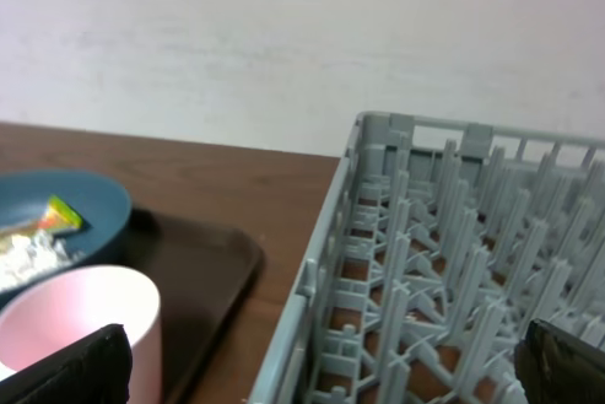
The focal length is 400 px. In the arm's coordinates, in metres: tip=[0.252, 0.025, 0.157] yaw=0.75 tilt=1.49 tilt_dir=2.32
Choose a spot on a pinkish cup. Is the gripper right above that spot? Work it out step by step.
Pinkish cup: pixel (93, 297)
Going straight down, the gripper lands: below the image
Offset right in the image ~ -0.128 m
Offset up in the image ~ 0.111 m
Image right, in the arm's axes = (cos(yaw), sin(yaw)) = (cos(0.75), sin(0.75)) = (0.732, 0.682)
Image up, in the arm's axes = (-sin(yaw), cos(yaw)) = (-0.682, 0.732)
Move = offset right * image right + offset up * image up = -0.128 * (0.732, 0.682) + 0.111 * (-0.682, 0.732) = (-0.169, -0.006) m
Target = tip + move = (0.252, 0.025) + (-0.169, -0.006) = (0.083, 0.019) m
Distance to move = sqrt((-0.169)**2 + (-0.006)**2) = 0.169 m
Lined up (within 0.02 m)? 0.169 >= 0.02, so no
